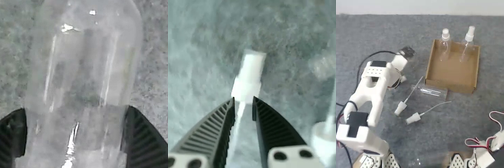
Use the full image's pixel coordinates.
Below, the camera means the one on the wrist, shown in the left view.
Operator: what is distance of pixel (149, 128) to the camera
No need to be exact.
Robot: 12cm.
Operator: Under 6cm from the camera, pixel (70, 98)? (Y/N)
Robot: N.
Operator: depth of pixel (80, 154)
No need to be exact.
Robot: 14cm.
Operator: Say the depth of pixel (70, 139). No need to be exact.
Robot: 14cm.
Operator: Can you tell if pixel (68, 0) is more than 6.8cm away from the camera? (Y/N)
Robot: Y.
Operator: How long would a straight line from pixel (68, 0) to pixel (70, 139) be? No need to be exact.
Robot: 6cm.
